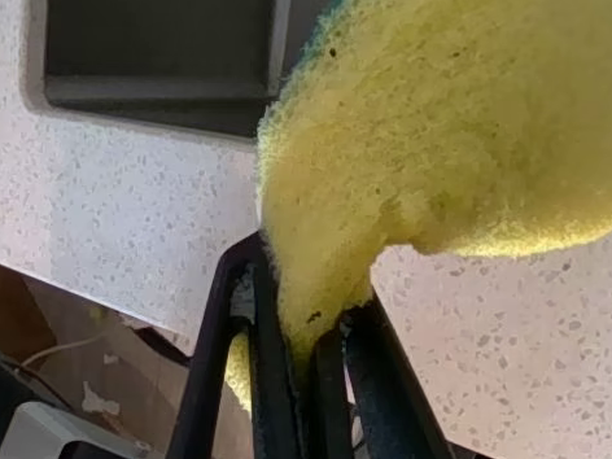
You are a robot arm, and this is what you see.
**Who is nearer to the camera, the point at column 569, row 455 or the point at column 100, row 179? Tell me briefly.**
the point at column 569, row 455

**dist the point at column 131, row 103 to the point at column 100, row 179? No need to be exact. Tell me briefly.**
Roughly 9cm in a straight line.

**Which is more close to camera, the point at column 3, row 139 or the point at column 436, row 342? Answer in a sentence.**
That would be the point at column 436, row 342.

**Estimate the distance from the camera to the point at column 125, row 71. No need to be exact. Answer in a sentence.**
It's about 55cm away.

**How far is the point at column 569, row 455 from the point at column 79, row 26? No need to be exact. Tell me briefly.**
~38cm

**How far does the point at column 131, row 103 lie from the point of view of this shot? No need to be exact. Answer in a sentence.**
It's roughly 52cm from the lens.

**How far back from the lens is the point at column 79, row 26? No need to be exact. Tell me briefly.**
Roughly 52cm.

